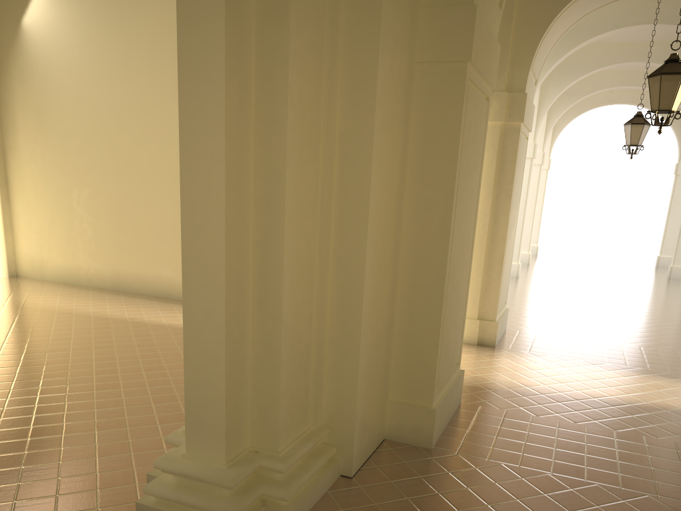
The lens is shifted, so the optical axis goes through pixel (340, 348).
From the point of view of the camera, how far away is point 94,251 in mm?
12807

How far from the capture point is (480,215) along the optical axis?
944 cm

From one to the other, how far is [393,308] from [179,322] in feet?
19.2

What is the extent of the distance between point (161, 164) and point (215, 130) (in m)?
8.73

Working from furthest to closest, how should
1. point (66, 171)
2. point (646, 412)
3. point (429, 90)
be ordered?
1. point (66, 171)
2. point (646, 412)
3. point (429, 90)

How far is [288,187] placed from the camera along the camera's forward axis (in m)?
3.99

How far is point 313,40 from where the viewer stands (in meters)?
4.01

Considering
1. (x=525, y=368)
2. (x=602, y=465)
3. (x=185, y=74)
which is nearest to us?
(x=185, y=74)

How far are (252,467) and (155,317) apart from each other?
700 centimetres

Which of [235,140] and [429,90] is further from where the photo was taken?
[429,90]

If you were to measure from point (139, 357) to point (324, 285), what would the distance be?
4496 millimetres

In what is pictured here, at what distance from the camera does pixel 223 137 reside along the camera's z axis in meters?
3.66

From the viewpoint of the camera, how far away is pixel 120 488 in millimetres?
4820

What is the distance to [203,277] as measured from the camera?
3961mm

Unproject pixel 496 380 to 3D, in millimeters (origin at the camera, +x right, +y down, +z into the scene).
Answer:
(2169, 451, 8100)

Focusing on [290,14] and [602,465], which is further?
[602,465]

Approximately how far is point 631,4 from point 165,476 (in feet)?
45.1

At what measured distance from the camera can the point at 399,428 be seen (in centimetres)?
594

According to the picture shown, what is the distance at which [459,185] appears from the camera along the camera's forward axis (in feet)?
17.8

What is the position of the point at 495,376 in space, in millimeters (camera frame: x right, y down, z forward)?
(2205, 404, 8271)

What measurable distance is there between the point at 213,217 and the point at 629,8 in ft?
42.0

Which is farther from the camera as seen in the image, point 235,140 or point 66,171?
point 66,171

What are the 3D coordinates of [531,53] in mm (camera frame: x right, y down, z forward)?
(2862, -4412, 8717)
